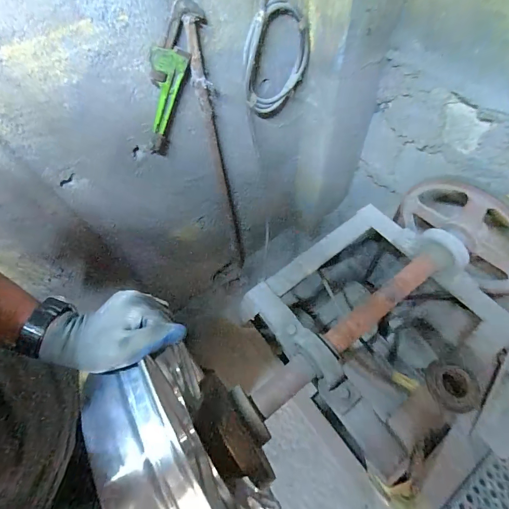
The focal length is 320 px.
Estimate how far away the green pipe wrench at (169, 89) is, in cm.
63.6
